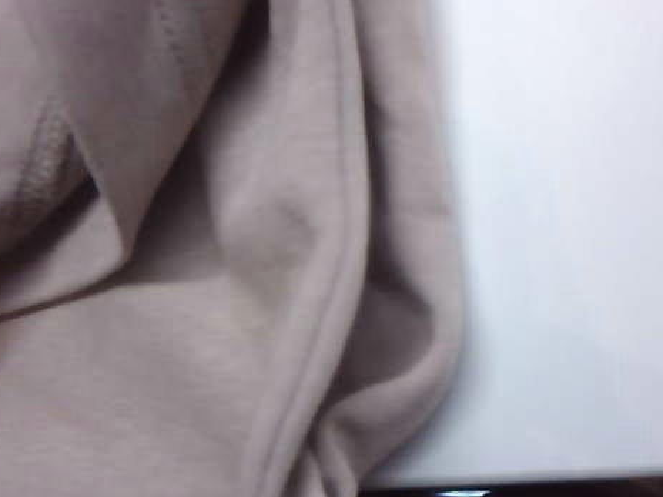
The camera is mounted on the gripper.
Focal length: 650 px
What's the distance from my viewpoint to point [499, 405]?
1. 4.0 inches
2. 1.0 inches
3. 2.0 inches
1
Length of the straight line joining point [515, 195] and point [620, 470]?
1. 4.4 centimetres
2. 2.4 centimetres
1
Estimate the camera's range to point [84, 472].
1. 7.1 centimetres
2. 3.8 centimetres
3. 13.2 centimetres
3
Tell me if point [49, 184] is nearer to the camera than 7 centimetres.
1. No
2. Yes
1
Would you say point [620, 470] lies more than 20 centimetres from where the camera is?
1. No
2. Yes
1
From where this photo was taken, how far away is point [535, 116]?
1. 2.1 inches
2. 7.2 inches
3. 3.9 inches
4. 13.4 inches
3
